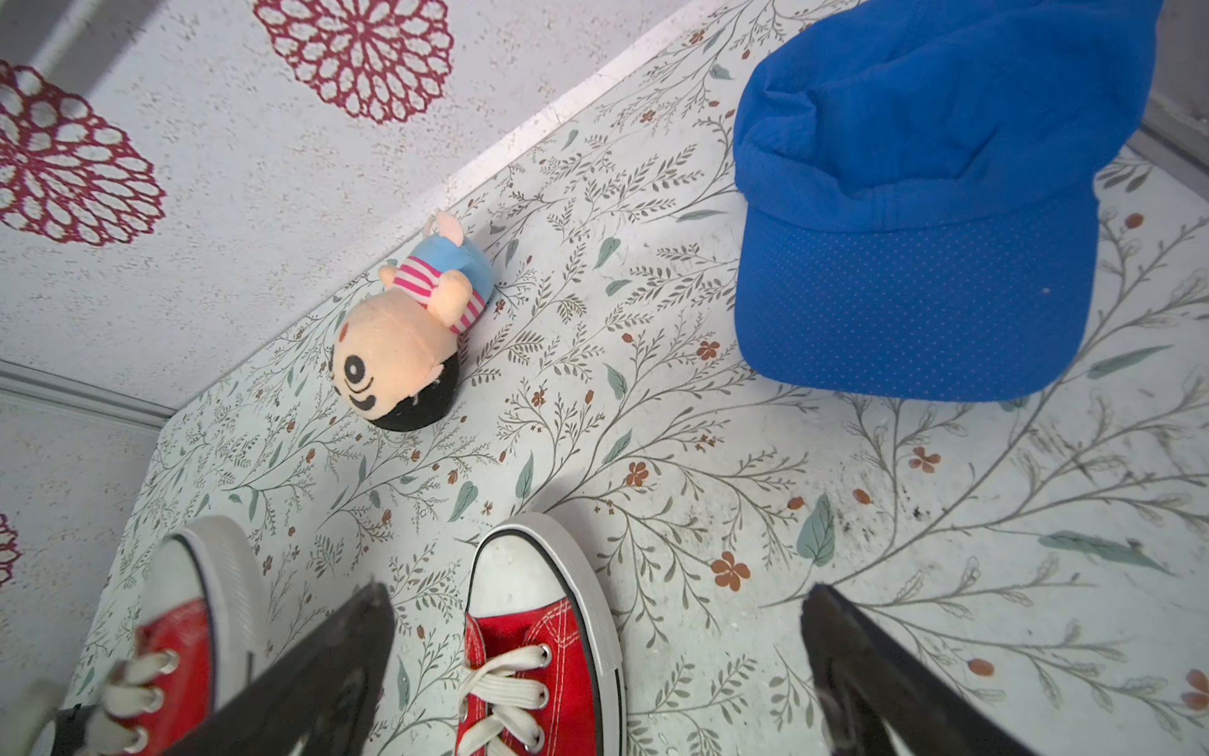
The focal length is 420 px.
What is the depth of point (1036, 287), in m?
0.20
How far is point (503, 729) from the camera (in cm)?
21.3
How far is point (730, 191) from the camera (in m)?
0.33
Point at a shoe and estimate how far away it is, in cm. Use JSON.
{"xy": [543, 691], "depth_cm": 21.7}
